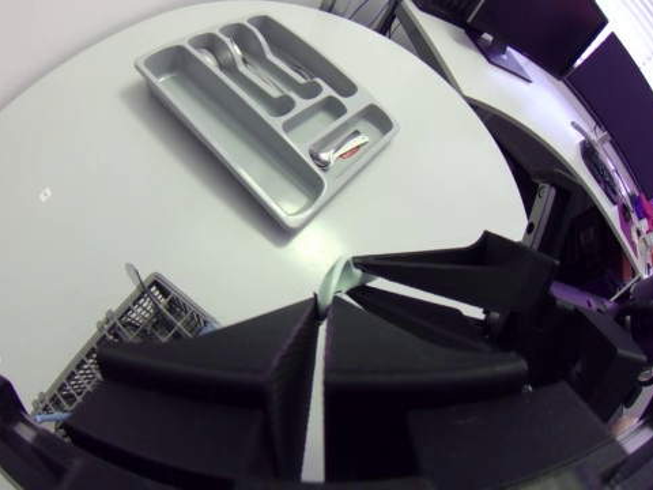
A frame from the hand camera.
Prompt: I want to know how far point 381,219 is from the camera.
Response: approx. 446 millimeters

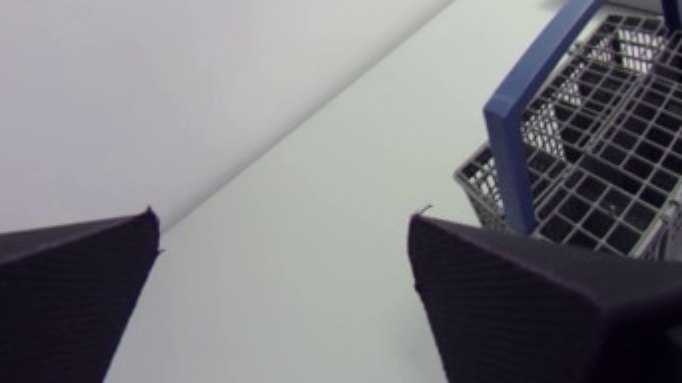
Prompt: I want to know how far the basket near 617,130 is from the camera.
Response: approx. 258 millimeters

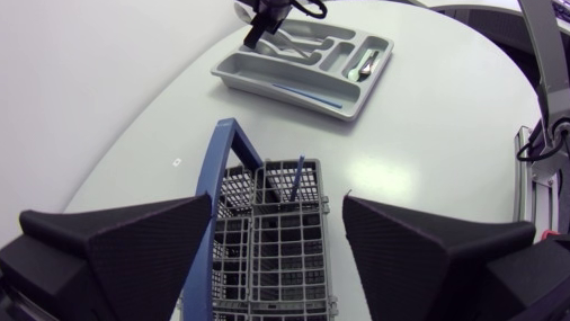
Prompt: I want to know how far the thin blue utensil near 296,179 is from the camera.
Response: approx. 269 millimeters

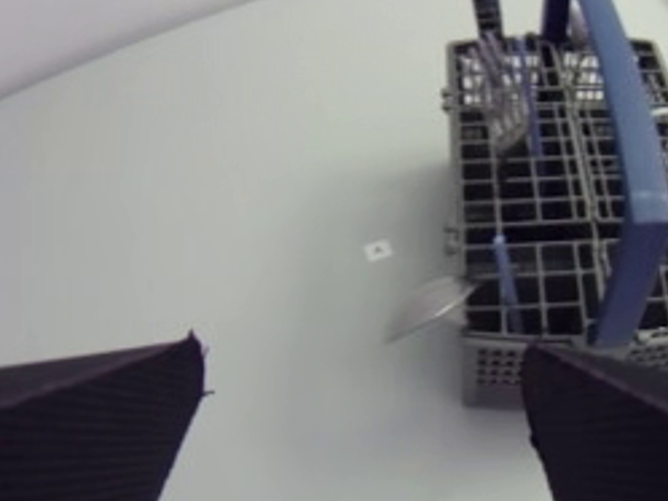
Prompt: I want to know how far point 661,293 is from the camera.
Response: approx. 271 millimeters

